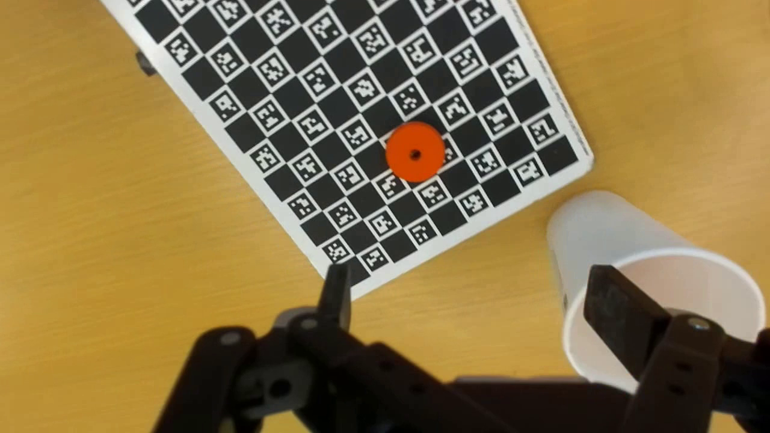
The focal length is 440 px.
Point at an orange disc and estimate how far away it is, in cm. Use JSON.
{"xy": [415, 151], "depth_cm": 27.9}
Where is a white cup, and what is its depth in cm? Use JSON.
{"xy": [603, 232], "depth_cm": 23.0}
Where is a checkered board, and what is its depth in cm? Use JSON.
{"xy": [298, 76], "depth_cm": 26.9}
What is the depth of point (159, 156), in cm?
31.9
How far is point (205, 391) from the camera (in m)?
0.090
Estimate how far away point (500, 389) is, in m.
0.094
